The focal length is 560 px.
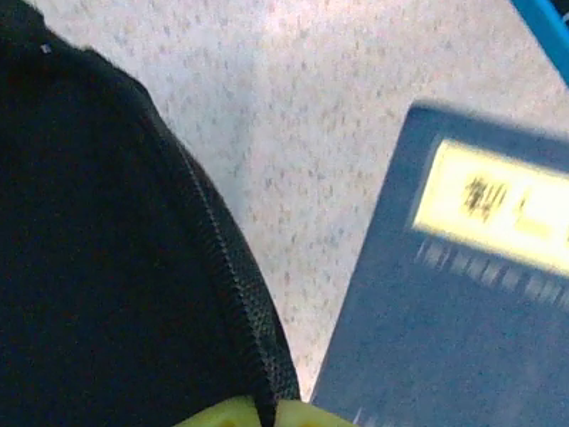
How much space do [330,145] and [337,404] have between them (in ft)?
0.688

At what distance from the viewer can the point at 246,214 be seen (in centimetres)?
31.1

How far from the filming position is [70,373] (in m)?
0.196

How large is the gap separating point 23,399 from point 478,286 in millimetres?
163

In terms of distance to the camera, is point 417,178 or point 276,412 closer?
point 276,412

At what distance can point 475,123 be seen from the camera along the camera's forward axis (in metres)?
0.194

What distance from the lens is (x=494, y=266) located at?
0.182 metres

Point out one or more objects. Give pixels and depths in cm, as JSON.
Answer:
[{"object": "blue cover", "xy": [546, 359], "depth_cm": 17.5}]

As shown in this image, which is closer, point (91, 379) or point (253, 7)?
point (91, 379)

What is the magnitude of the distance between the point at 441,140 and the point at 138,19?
0.703ft

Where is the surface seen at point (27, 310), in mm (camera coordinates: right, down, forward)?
(-97, 37, 203)

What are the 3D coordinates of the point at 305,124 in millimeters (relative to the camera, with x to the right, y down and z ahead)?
(13, -56, 354)

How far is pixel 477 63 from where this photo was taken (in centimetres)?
45.7

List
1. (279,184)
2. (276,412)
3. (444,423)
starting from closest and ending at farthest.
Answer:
(276,412), (444,423), (279,184)

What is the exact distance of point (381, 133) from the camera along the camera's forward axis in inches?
15.01

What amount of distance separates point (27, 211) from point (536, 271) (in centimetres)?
18.8

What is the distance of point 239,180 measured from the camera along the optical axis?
0.318 metres

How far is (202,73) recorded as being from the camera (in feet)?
1.096
